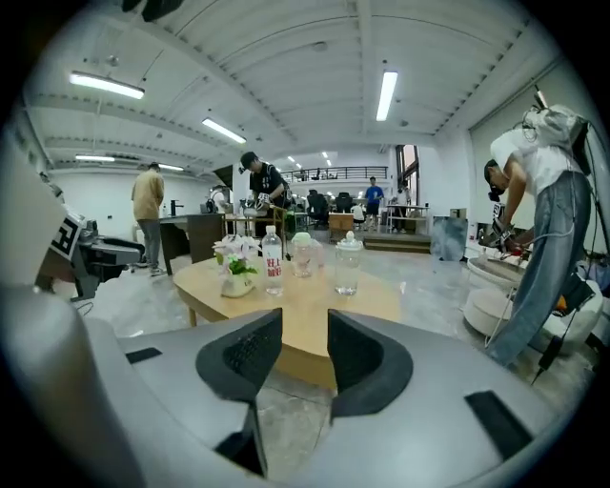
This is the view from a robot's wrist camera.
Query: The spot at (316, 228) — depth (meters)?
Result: 4.46 meters.
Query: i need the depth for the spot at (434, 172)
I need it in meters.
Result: 2.80 meters.
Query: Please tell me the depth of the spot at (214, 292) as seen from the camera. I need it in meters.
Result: 0.45 meters.
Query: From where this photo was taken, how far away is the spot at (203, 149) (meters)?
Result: 3.45 meters.
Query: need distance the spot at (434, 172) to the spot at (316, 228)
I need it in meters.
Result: 3.67 meters.
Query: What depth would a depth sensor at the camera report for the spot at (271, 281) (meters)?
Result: 0.46 meters.
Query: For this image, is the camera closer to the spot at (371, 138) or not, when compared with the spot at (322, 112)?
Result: No.
